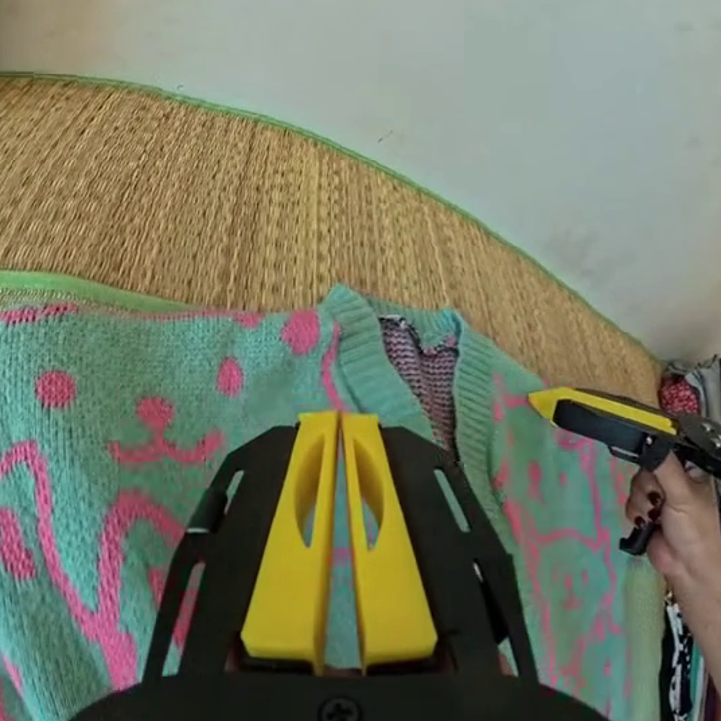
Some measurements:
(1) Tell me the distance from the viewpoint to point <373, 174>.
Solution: 37.8 centimeters
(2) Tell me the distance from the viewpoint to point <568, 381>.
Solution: 45.8 centimeters
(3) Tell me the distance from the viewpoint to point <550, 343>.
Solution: 46.5 centimeters
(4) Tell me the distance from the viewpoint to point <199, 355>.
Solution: 18.2 centimeters
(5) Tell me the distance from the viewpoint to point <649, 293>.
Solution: 62.7 centimeters
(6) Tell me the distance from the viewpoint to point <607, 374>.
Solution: 57.4 centimeters
